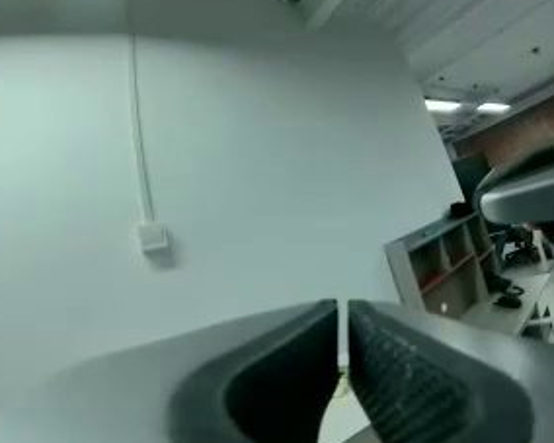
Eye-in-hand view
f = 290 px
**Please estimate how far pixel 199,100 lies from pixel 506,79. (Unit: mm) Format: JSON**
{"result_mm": 5005}

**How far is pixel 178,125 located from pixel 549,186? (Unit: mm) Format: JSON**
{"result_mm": 1189}

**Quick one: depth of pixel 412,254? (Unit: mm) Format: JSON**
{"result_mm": 1431}

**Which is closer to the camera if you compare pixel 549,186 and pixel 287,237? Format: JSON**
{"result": "pixel 549,186"}

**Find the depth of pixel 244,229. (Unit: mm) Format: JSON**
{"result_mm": 1164}

